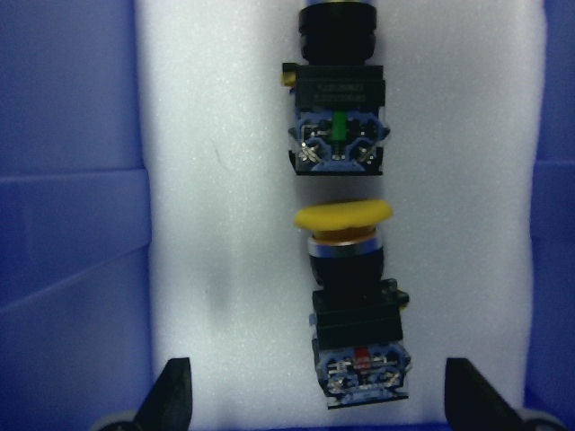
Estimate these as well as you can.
pixel (315, 288) depth	18.9 cm.
depth excess of pixel (202, 24) over pixel (110, 205)	2.7 cm.
sensor-to-pixel (517, 92) distance	17.8 cm.
foreground pick, pixel (344, 218) vs pixel (73, 180)	Pixel (73, 180).
range pixel (473, 23) to pixel (202, 24)	11.4 cm.
